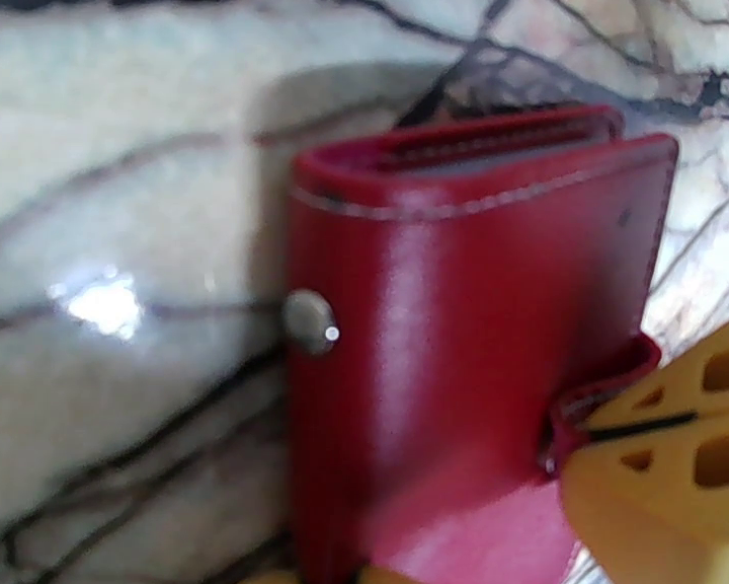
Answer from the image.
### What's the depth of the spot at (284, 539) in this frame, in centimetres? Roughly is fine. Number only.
9

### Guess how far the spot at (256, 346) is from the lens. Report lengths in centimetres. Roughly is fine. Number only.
8

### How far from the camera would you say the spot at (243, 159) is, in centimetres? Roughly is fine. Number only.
7

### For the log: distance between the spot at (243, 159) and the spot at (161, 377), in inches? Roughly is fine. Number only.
1

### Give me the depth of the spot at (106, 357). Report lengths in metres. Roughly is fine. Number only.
0.06

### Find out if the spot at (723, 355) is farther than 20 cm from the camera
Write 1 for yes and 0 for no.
0

